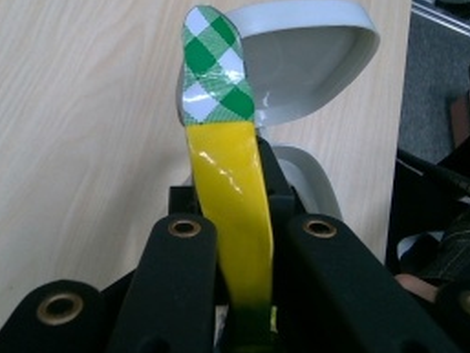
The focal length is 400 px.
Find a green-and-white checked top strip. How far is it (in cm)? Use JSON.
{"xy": [216, 101], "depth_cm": 8.7}
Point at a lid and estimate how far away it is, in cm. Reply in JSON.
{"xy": [309, 37], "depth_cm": 15.0}
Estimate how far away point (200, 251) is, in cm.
6.7
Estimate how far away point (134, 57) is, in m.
0.317
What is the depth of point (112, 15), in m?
0.328
